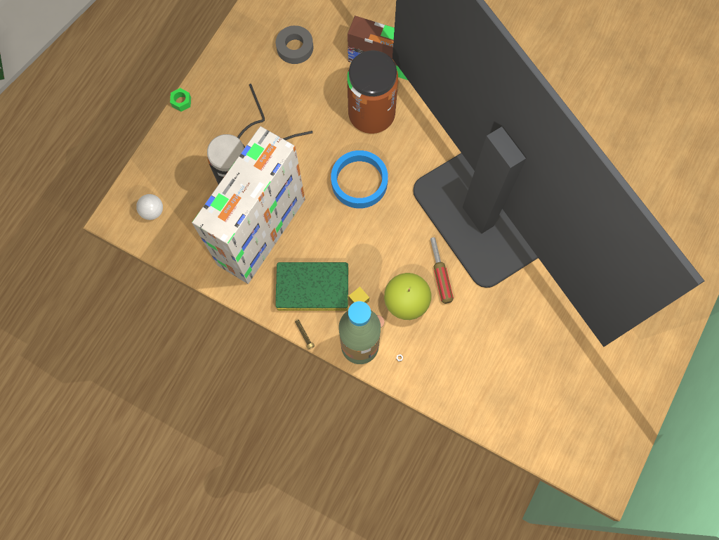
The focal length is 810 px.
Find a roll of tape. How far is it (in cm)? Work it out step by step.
Location: (359, 157)
Edges: (359, 150), (359, 208)
Size in pixels = 208 - 150 = 58 px
Actual size: about 10.0 cm
Distance from the camera = focal length * actual size / size in pixels = 810 * 10.0 / 58 = 139.7 cm
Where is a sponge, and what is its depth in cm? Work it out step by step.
Location: (312, 286)
Edges: (276, 286), (347, 286)
Size in pixels = 347 - 276 = 71 px
Actual size: about 11.4 cm
Distance from the camera = focal length * actual size / size in pixels = 810 * 11.4 / 71 = 130.1 cm
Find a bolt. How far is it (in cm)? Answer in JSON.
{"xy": [305, 335], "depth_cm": 127.7}
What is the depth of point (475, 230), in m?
1.325
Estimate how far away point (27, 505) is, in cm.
193.1
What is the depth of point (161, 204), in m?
1.321
